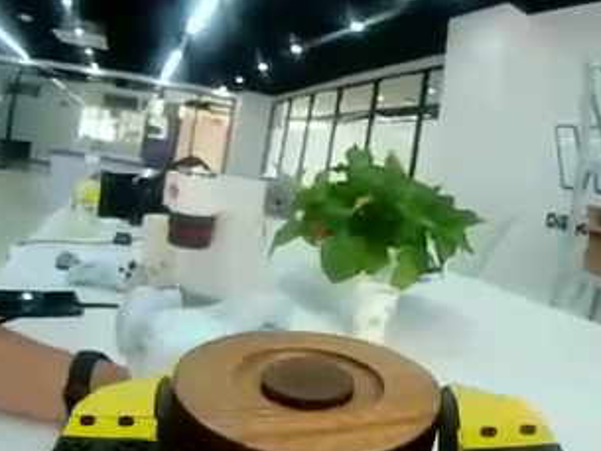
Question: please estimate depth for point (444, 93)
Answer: around 336.6 cm

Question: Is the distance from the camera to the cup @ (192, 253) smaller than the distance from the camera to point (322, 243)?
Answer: yes

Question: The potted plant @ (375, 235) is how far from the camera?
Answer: around 69.6 cm

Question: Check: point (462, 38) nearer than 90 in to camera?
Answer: no

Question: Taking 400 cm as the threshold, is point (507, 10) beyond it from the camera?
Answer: no

